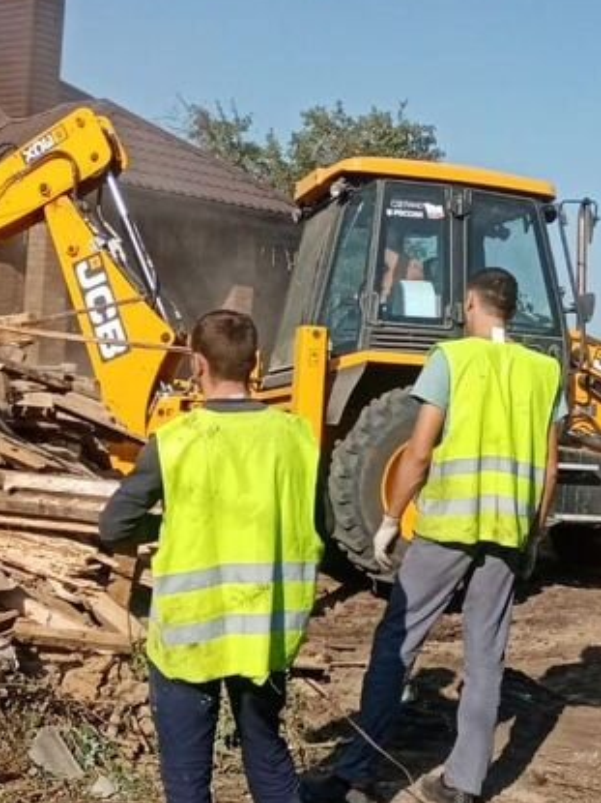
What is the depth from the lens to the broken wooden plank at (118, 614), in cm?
557.4
